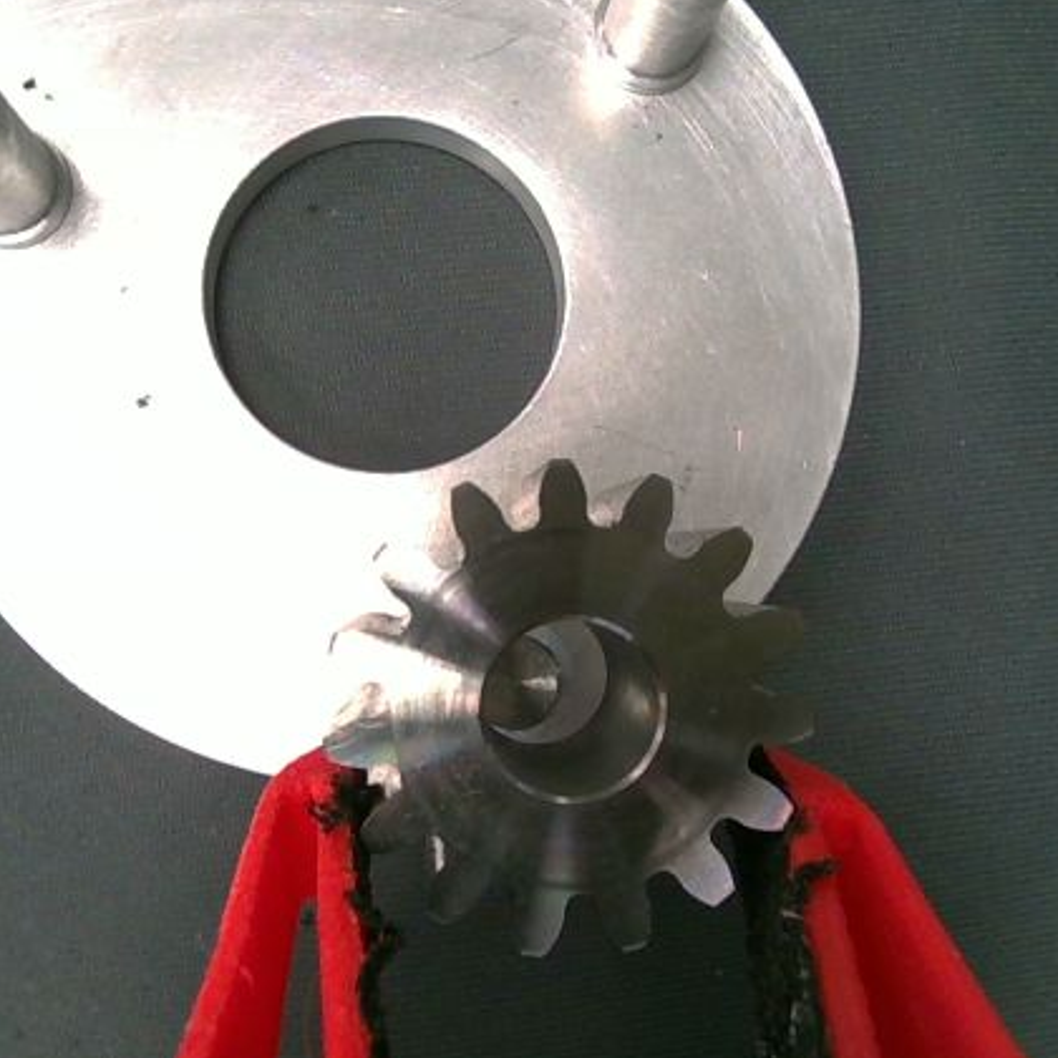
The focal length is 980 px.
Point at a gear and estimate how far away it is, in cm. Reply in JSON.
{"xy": [510, 751], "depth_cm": 8.1}
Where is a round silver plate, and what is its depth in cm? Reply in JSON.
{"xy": [180, 557], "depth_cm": 13.2}
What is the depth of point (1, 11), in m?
0.129
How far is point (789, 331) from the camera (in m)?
0.138
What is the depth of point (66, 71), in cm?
13.1
